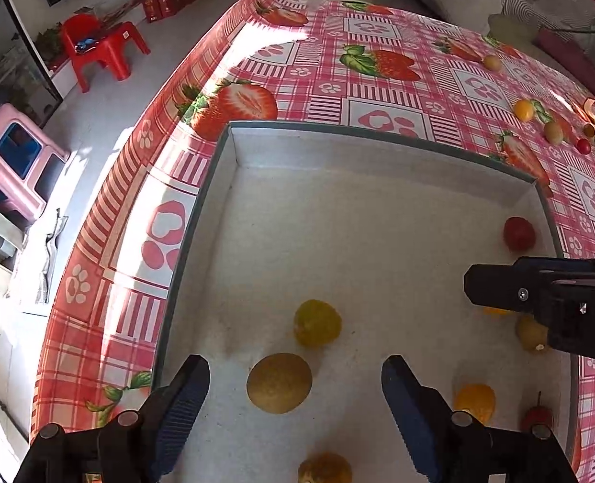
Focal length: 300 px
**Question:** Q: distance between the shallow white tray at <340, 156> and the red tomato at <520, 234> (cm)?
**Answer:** 12.8

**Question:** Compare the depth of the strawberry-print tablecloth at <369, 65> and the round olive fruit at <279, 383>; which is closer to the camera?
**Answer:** round olive fruit

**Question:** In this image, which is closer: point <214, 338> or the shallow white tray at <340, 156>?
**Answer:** point <214, 338>

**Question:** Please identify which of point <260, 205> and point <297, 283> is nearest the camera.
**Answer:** point <297, 283>

